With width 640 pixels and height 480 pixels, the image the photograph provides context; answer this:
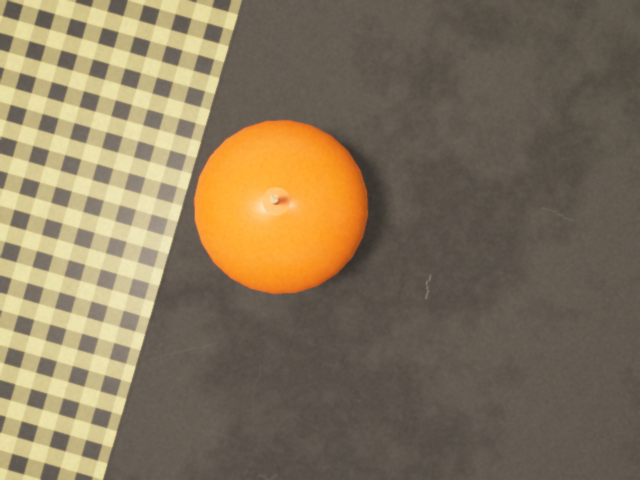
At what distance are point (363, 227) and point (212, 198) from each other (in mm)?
54

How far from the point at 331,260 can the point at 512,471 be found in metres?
0.123

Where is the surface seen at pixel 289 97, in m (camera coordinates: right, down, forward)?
(-0.013, -0.059, 0.259)

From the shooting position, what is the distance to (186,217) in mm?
258

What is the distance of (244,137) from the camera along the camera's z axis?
0.693 ft

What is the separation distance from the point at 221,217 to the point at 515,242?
0.124 meters

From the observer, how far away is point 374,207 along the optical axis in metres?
0.258

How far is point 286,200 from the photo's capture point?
20.0 cm

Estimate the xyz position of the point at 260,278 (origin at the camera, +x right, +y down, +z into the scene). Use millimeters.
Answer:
(-20, 13, 212)

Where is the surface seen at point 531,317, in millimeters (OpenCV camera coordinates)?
(86, 32, 257)

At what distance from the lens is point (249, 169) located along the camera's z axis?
0.665 feet

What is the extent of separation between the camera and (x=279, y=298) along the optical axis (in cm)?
25.7

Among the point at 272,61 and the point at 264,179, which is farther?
the point at 272,61

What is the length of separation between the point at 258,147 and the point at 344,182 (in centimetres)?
3.1

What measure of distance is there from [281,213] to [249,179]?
1.5 cm

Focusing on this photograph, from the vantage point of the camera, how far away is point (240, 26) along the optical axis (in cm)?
25.9

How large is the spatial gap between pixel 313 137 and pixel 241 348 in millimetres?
96

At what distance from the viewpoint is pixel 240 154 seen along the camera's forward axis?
0.676 feet

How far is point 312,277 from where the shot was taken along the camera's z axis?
21.4 cm
